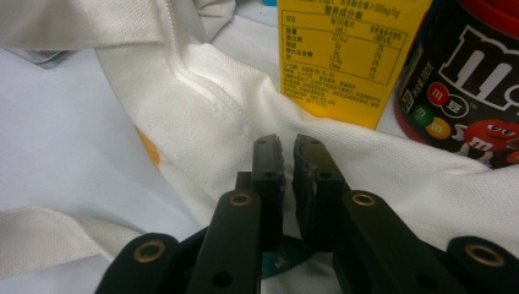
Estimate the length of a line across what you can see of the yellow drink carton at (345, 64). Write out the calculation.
Physical span ≈ 4.1 cm
Opposite edges: (279, 64), (403, 64)
Apparent span = 403 − 279 = 124 px
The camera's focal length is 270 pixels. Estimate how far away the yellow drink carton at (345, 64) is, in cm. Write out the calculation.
Depth = focal length × physical span ÷ apparent span = 270 × 4.1 ÷ 124 = 8.9 cm
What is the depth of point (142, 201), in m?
0.118
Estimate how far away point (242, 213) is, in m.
0.060
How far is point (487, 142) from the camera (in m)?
0.095
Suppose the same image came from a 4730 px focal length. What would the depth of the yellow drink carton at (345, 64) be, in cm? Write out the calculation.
Depth = focal length × physical span ÷ apparent span = 4730 × 4.1 ÷ 124 = 156.4 cm
